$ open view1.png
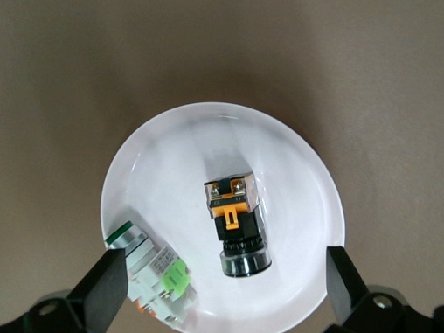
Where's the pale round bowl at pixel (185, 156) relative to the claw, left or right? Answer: Left.
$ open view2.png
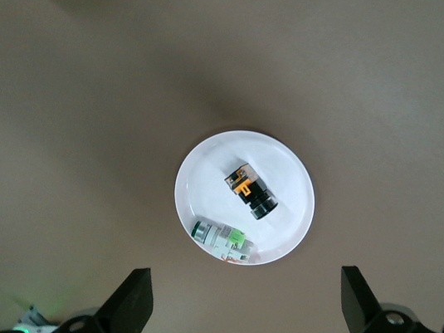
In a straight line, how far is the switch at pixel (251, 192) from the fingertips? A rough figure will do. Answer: 23 centimeters.
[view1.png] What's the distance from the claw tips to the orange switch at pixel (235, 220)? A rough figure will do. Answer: 6 centimeters.
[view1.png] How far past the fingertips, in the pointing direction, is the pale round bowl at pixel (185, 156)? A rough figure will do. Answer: 10 centimeters.
